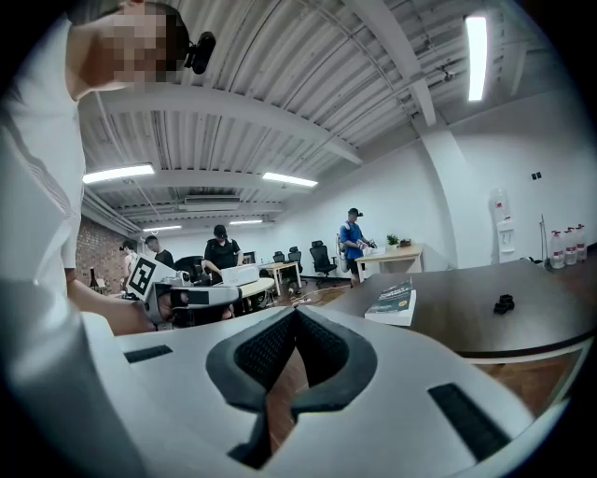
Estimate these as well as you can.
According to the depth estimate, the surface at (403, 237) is 2.40m from the camera.
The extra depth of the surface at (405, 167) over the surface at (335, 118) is 0.31m.
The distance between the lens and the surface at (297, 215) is 4.93m.
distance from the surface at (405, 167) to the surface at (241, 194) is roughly 4.21m
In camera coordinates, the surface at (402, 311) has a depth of 0.42m.
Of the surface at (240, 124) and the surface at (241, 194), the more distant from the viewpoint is the surface at (241, 194).
